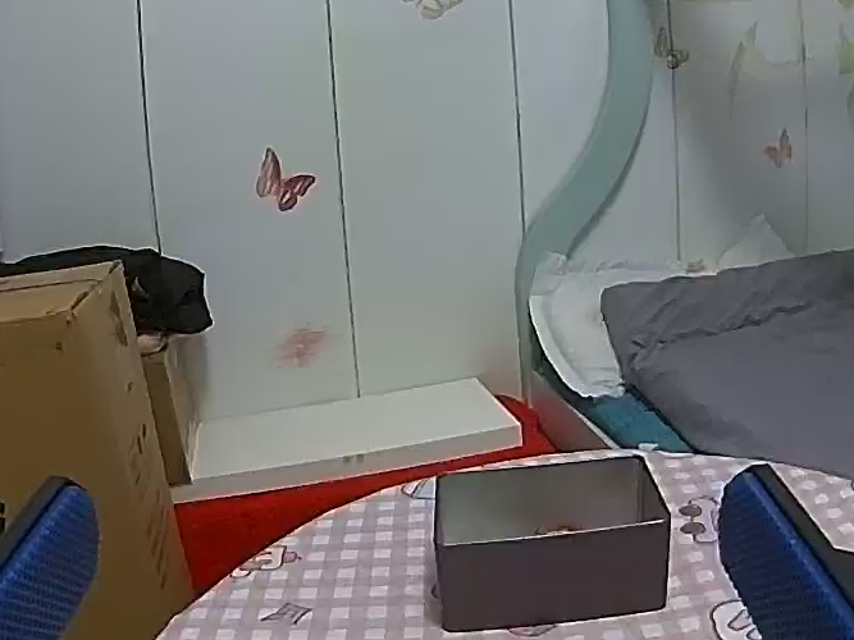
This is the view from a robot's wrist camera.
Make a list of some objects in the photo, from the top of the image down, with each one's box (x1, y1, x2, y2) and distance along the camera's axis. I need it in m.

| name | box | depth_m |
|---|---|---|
| white pillow | [716, 215, 794, 271] | 1.787 |
| white pillow | [529, 255, 688, 399] | 1.602 |
| large cardboard box | [140, 334, 197, 486] | 1.318 |
| gray open box | [433, 454, 671, 632] | 0.427 |

